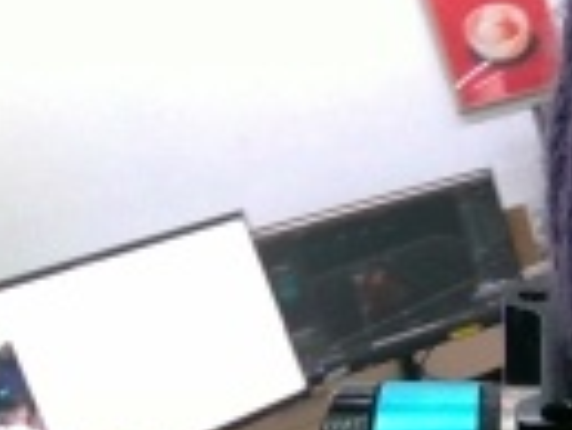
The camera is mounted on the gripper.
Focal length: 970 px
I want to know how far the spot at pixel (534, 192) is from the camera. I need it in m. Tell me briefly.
About 3.48 m from the camera.
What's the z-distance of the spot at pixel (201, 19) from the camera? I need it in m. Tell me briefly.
Approximately 3.27 m.
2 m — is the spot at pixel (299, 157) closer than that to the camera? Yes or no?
No.
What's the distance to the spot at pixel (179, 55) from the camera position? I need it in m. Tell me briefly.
3.25 m or so.
